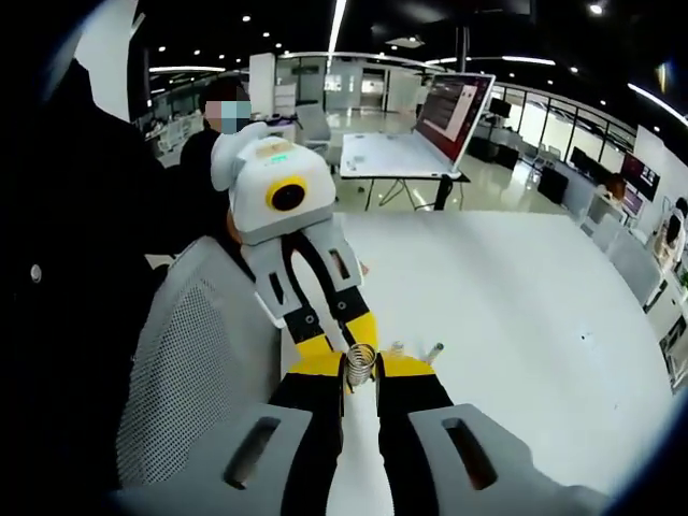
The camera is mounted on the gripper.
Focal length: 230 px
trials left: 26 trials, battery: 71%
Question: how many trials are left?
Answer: 26 trials

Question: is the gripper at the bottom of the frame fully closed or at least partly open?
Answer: Partly open, with a narrow gap

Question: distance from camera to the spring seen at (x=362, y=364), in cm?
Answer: Approximately 11.1 cm.

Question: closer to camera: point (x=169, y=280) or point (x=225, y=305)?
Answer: Point (x=169, y=280) sits closer.

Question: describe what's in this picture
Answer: A fisheye view of an open office where two grippers with yellow tips meet at a small metal coil over a white table, with a person in dark clothes on the left and a large screen behind.

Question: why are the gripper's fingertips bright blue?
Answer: They aren't blue, the fingertips are yellow.

